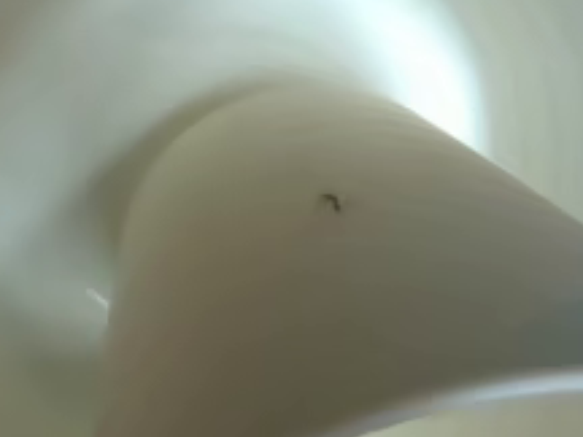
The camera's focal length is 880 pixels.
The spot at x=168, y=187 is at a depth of 137 millimetres.
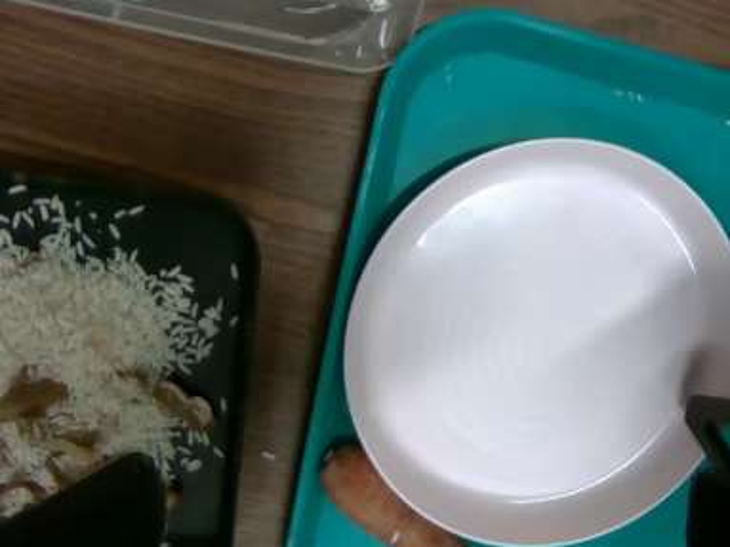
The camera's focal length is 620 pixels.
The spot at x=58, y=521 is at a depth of 74 millimetres.
